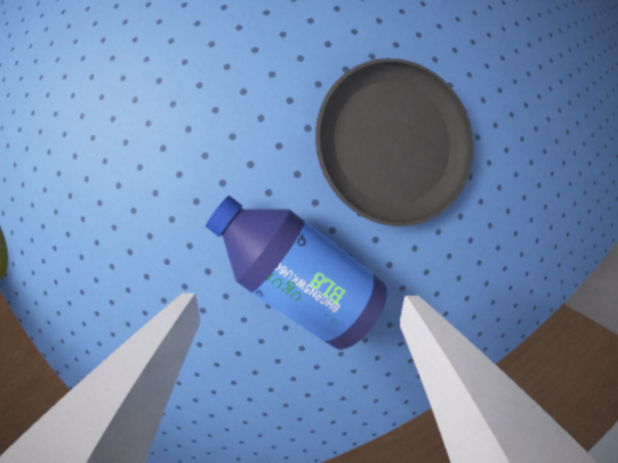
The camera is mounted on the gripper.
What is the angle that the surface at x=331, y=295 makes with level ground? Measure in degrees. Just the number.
14
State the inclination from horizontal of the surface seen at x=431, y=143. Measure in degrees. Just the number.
0
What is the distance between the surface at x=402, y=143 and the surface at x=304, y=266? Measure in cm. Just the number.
14.2
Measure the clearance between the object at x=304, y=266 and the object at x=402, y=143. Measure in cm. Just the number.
3.1
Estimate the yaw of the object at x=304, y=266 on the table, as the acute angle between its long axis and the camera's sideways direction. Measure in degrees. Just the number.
39
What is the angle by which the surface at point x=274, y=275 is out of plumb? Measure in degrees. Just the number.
84
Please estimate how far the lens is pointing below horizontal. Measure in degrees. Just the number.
78
